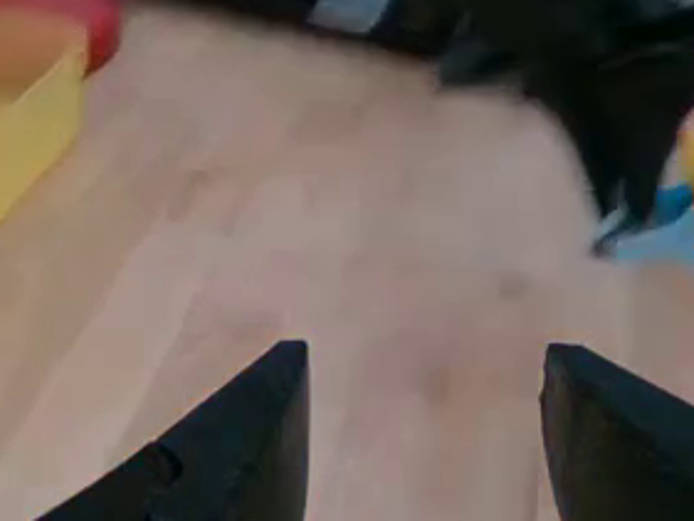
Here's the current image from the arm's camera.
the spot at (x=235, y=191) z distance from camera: 498 millimetres
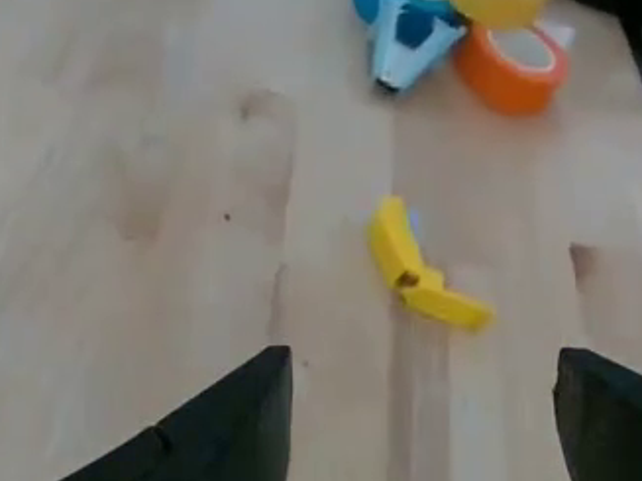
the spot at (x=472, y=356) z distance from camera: 252 millimetres
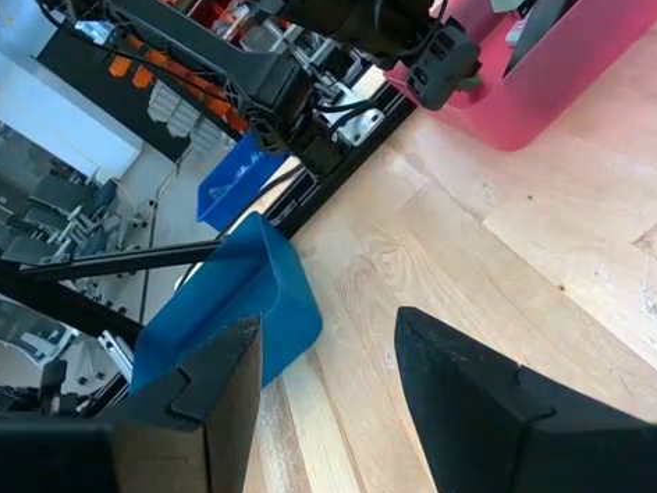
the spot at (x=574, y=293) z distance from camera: 298 millimetres
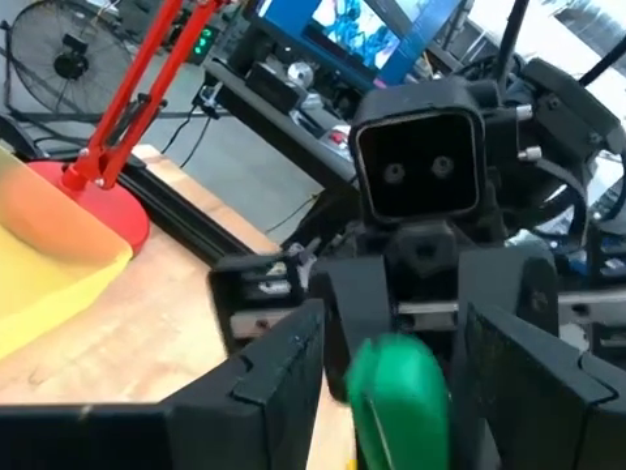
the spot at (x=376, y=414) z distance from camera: 79 millimetres
